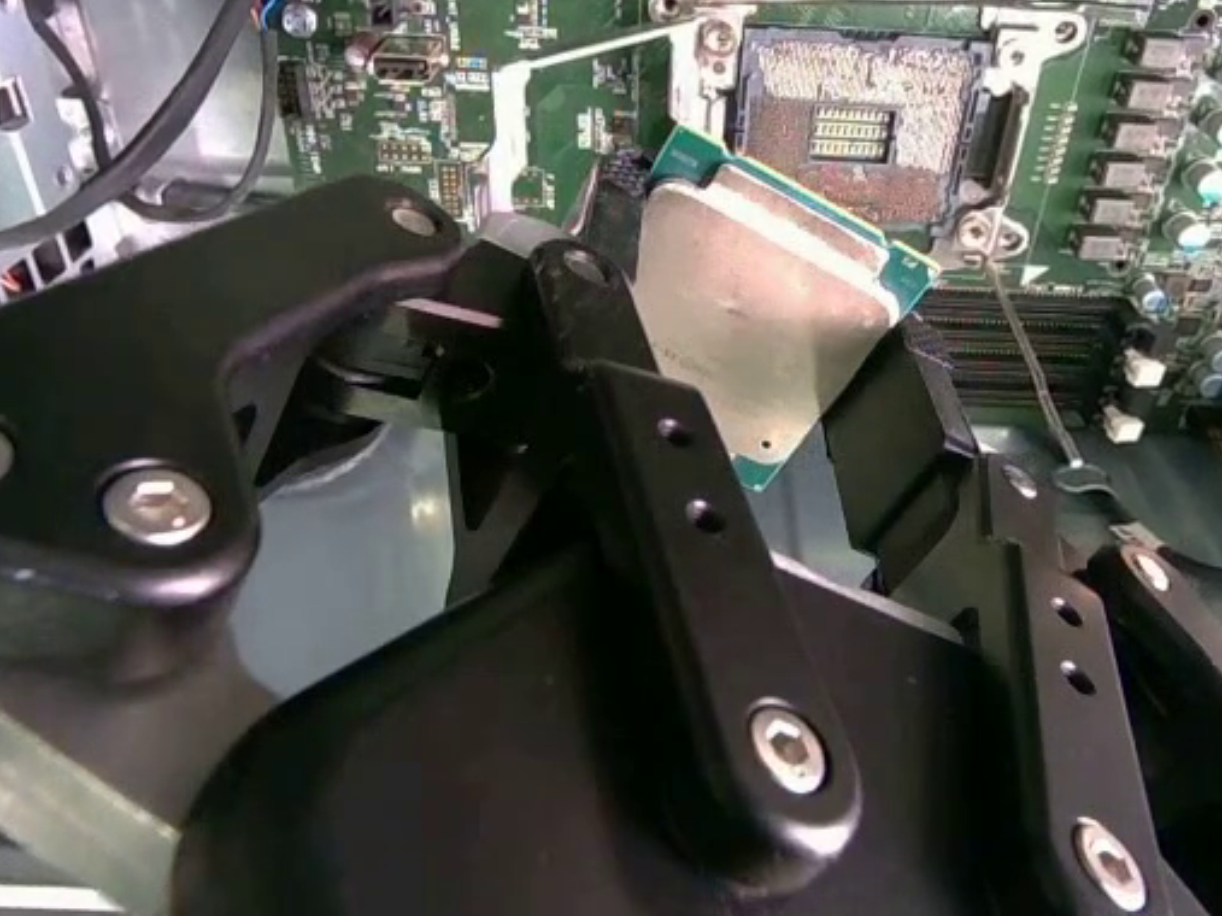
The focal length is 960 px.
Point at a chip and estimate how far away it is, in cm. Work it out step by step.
Pixel: (753, 292)
Opposite edges: (642, 208), (846, 377)
Apparent span = sqrt((846 - 642)^2 + (377 - 208)^2) = 265 px
True span: about 4.2 cm
Depth = focal length * true span / apparent span = 960 * 4.2 / 265 = 15.2 cm
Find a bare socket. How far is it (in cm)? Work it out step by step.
Pixel: (849, 131)
Opposite edges: (665, 34), (1024, 138)
Apparent span = sqrt((1024 - 665)^2 + (138 - 34)^2) = 374 px
True span: about 9.2 cm
Depth = focal length * true span / apparent span = 960 * 9.2 / 374 = 23.6 cm
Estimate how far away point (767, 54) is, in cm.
22.7
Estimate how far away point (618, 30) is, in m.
0.226
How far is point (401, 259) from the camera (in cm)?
10.2
